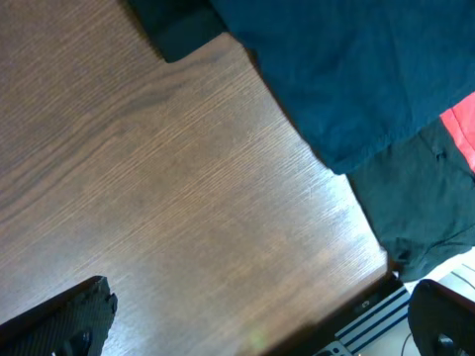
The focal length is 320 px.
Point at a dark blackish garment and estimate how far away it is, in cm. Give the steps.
Pixel: (427, 206)
Edge pixels: (373, 231), (472, 172)
Apparent span = √((472 - 373)² + (231 - 172)²) = 115 px
Physical span ≈ 12.0 cm
Distance from the camera = focal length × physical span / apparent span = 320 × 12.0 / 115 = 33.4 cm
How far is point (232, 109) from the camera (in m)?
0.270
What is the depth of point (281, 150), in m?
0.295
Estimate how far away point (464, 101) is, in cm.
29.9
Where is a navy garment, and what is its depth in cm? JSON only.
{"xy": [372, 63], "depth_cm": 25.9}
